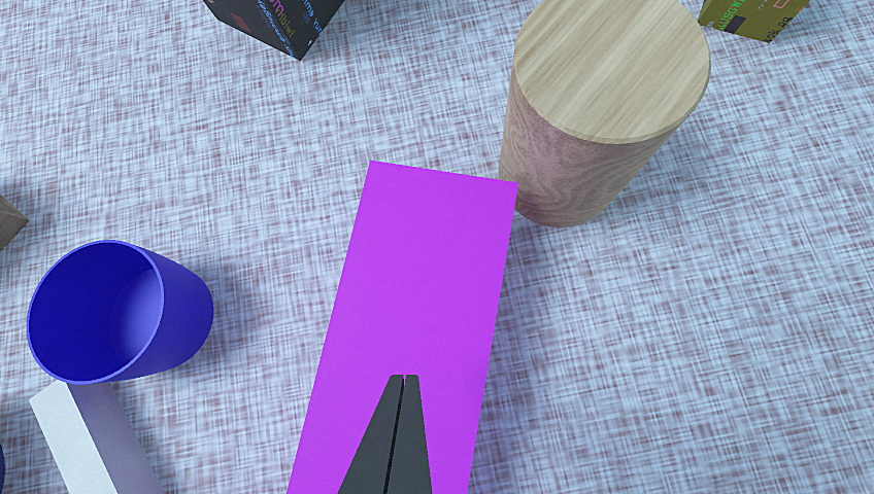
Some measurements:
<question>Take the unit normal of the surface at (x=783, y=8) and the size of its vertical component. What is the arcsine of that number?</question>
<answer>0 degrees.</answer>
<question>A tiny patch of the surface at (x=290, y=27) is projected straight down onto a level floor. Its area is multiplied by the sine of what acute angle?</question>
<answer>0 degrees.</answer>
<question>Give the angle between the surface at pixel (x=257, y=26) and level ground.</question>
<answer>90 degrees.</answer>
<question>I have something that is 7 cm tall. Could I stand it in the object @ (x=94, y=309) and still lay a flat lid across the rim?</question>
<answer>No.</answer>
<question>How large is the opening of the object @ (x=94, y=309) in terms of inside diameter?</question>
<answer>5 cm.</answer>
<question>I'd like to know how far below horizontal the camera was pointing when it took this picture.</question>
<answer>75 degrees.</answer>
